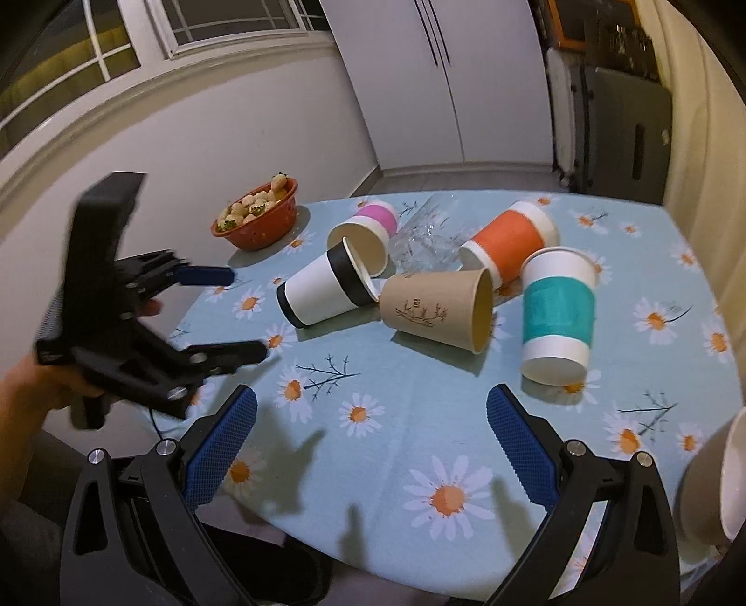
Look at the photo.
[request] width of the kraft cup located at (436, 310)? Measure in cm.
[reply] 5.7 centimetres
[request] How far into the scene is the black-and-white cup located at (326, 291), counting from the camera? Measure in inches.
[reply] 11.0 inches
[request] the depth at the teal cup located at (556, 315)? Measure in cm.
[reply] 16.9 centimetres
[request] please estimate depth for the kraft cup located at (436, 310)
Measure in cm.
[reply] 21.4 centimetres
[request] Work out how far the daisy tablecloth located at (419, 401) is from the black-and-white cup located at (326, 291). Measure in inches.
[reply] 5.4 inches
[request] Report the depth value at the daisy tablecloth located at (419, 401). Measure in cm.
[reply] 22.4 centimetres
